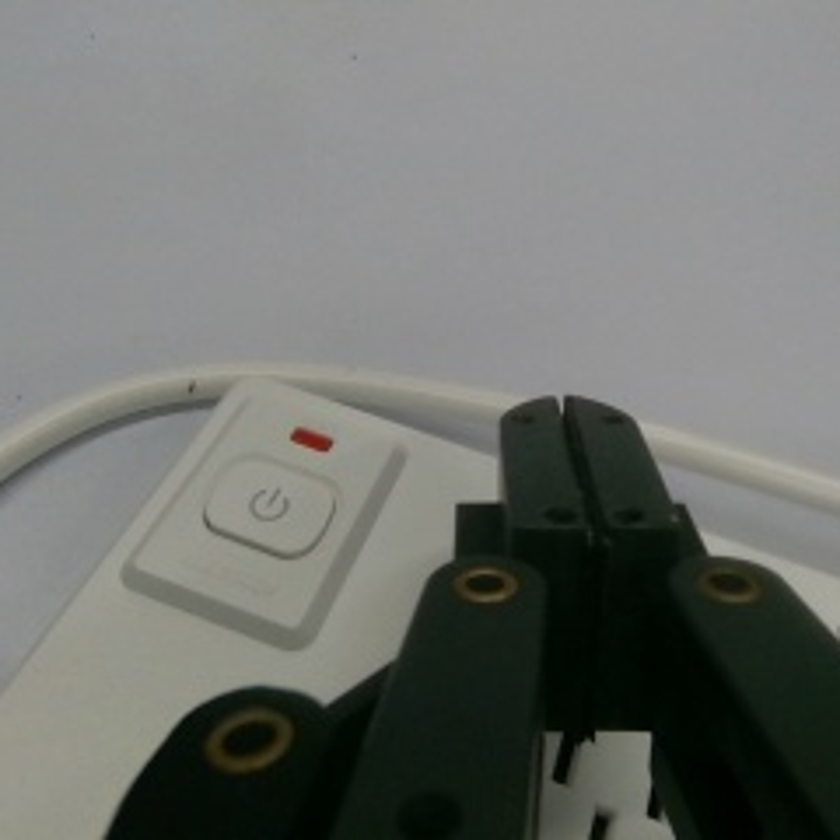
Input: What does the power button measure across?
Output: About 1.8 cm.
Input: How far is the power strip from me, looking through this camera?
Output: About 10.6 cm.
